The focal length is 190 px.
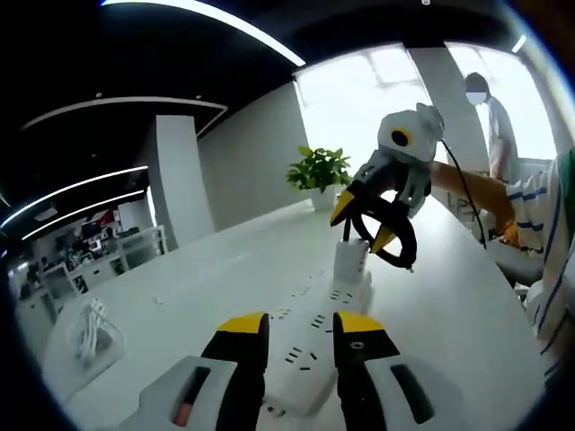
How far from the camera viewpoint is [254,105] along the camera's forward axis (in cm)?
259.9

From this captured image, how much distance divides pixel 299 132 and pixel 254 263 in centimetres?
243.3

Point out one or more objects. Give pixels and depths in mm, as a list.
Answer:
- plant (315, 171): 937 mm
- strip (323, 336): 145 mm
- white charger (351, 259): 223 mm
- desk (180, 296): 329 mm

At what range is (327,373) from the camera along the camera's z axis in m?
0.111

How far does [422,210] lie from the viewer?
0.570 meters

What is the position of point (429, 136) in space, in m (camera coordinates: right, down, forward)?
(0.163, -0.110, 0.171)

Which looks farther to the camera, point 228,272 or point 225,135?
point 225,135

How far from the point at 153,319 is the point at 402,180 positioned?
0.472 meters

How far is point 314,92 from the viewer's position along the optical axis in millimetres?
2185

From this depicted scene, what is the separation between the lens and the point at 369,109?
76.61 inches

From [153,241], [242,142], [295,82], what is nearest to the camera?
[153,241]

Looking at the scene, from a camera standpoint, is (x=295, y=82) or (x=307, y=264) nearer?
(x=307, y=264)

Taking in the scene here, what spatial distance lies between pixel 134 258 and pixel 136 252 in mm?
53

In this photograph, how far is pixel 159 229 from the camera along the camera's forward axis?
1280 mm

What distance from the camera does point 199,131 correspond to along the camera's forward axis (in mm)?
3065

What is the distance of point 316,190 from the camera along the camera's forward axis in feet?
3.173

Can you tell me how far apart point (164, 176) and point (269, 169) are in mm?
1729

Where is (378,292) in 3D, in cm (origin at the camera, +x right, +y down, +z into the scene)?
(11.4, 9.1, 23.3)
